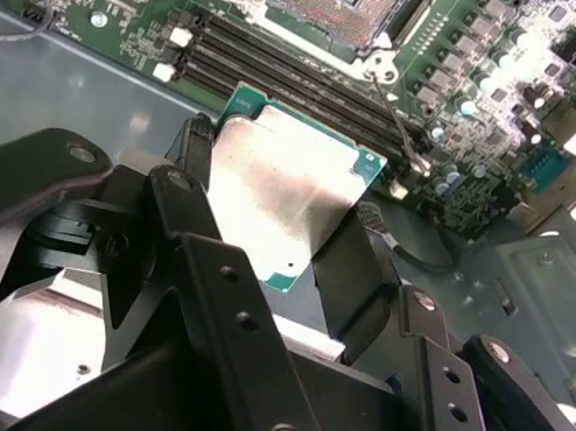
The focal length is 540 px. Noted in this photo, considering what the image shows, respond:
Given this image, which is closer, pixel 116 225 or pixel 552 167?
pixel 116 225

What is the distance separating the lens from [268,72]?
28.7cm

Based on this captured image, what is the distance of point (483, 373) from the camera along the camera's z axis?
113 millimetres

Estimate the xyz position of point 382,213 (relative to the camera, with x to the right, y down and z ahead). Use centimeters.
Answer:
(5.4, -0.1, 32.3)

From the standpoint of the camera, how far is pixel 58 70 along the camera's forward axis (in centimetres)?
24.7

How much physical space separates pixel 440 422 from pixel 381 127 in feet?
0.781

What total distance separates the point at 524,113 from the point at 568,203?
5.4 centimetres

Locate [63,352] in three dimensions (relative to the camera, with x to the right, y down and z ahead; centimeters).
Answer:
(-16.8, 10.3, 39.0)

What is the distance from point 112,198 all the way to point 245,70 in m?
0.192

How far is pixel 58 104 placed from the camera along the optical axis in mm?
226

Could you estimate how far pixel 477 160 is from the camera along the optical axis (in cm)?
32.6

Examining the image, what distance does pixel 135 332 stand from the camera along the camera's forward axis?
0.317ft

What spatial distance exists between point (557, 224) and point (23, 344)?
35.7 centimetres

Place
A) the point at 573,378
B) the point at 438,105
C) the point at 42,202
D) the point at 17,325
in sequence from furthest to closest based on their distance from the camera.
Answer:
the point at 17,325, the point at 438,105, the point at 573,378, the point at 42,202

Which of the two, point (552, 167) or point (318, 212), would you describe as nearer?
point (318, 212)

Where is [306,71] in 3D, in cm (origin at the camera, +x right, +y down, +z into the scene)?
(0.9, -7.6, 28.6)

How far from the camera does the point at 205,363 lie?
0.074 meters

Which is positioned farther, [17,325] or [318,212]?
[17,325]

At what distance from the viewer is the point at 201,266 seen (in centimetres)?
8.6

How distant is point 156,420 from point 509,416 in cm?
7.2

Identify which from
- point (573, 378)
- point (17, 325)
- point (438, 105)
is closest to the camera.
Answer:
point (573, 378)

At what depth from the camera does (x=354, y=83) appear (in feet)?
0.964

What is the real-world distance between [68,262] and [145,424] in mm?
51
